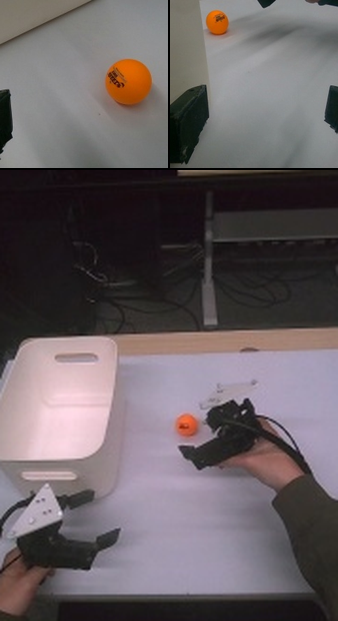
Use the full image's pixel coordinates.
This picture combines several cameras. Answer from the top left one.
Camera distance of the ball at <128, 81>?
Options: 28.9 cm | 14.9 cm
14.9 cm
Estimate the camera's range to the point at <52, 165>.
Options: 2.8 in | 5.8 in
5.8 in
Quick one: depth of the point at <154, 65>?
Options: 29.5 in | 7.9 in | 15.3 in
7.9 in
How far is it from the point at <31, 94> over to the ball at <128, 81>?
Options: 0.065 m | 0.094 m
0.094 m
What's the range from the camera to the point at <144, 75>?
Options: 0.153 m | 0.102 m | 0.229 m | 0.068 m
0.153 m
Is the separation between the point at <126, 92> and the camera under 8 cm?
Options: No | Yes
No
